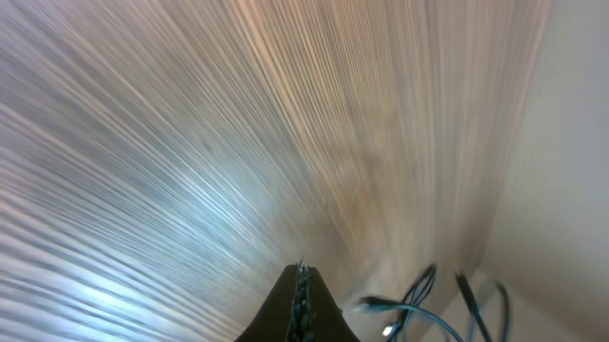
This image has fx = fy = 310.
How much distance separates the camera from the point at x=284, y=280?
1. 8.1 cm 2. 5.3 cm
1
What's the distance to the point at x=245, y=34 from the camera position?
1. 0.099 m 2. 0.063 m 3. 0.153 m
3
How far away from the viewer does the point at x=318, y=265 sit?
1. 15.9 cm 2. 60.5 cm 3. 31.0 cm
3
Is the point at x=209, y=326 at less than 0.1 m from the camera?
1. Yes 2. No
2
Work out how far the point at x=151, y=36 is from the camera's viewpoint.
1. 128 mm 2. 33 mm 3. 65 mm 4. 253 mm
1
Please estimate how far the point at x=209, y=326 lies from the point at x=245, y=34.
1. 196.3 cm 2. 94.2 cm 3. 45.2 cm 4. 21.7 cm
4
